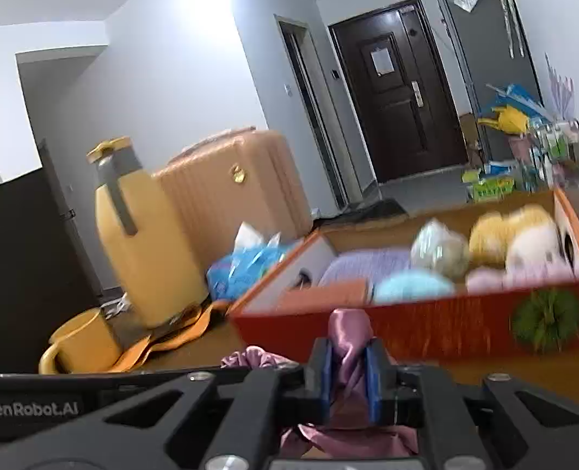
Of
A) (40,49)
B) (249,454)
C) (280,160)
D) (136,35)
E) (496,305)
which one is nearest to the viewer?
(249,454)

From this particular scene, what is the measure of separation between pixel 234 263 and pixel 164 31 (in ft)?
10.074

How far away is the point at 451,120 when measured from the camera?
13.942ft

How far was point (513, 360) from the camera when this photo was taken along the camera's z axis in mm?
263

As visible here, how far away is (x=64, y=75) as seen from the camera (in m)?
3.556

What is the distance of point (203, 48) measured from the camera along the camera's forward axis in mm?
2857

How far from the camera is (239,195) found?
0.671 metres

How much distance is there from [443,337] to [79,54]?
3.928m

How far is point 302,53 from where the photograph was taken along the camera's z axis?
12.772ft

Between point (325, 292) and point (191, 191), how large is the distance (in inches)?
15.41

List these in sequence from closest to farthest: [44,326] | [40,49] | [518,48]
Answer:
[44,326], [518,48], [40,49]

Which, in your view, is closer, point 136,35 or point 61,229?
point 61,229

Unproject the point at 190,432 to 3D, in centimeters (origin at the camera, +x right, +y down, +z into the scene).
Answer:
(-2.1, 3.9, 7.2)

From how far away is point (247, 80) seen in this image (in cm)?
280.9

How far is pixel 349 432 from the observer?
4.78 inches

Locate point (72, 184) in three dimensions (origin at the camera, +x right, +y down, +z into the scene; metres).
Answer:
(-2.411, -0.566, 3.997)

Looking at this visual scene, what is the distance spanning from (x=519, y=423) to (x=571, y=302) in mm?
223

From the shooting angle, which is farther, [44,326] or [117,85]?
[117,85]

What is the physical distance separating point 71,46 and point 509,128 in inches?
138.95

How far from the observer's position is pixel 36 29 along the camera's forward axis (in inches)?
100.78

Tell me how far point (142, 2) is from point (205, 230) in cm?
320.6

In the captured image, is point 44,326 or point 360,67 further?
point 360,67

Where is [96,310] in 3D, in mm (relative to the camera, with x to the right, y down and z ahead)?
(-312, 116, 589)
